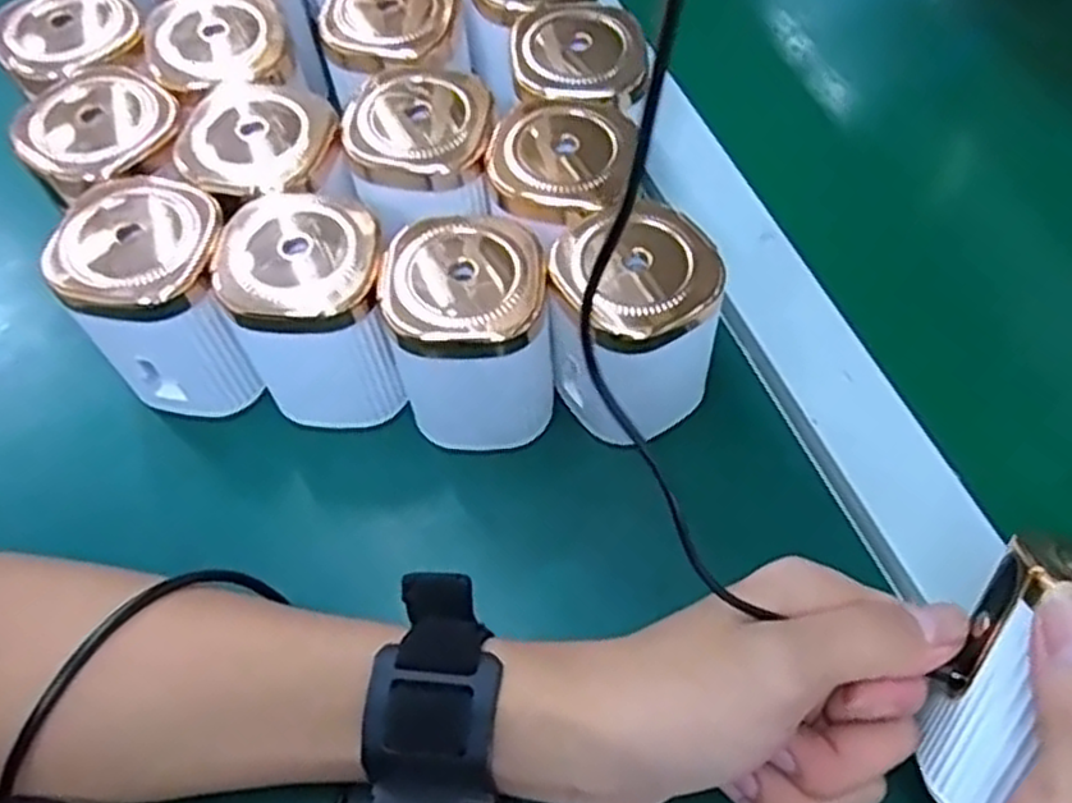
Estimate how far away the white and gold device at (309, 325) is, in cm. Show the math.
Opposite edges: (308, 193), (308, 426)
True span ~ 8.6 cm
Span in the image = 426 - 193 = 233 px
Focal length ~ 900 px
Depth = focal length * true span / span in the image = 900 * 8.6 / 233 = 33.2 cm
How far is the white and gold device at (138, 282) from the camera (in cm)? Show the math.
Opposite edges: (134, 175), (192, 417)
True span ~ 9.2 cm
Span in the image = sqrt((192 - 134)**2 + (417 - 175)**2) = 249 px
Depth = focal length * true span / span in the image = 900 * 9.2 / 249 = 33.3 cm
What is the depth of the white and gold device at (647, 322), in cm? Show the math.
Opposite edges: (645, 198), (645, 439)
True span ~ 8.8 cm
Span in the image = 439 - 198 = 241 px
Depth = focal length * true span / span in the image = 900 * 8.8 / 241 = 32.9 cm
